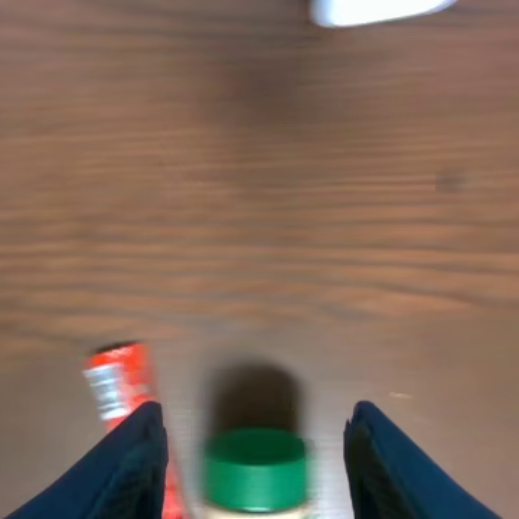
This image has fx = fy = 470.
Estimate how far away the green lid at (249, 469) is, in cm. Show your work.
True span ≈ 5.3 cm
Edge pixels: (205, 469), (306, 469)
Apparent span = 306 − 205 = 101 px
Depth = focal length × true span ÷ apparent span = 470 × 5.3 ÷ 101 = 24.7 cm
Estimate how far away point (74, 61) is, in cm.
31.3
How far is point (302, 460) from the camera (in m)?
0.25
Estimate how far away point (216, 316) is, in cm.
30.5
